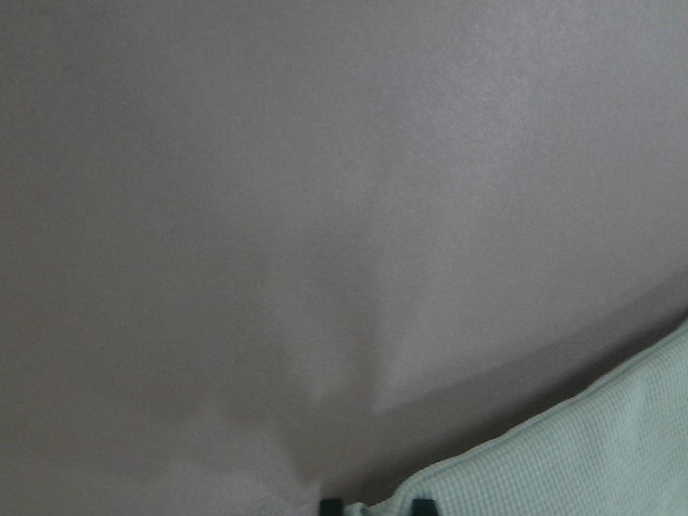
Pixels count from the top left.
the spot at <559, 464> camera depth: 16.7 cm
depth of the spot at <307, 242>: 15.9 cm
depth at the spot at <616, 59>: 19.2 cm
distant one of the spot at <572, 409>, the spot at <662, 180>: The spot at <662, 180>
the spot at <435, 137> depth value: 17.1 cm
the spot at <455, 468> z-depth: 15.8 cm
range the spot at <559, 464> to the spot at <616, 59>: 15.1 cm
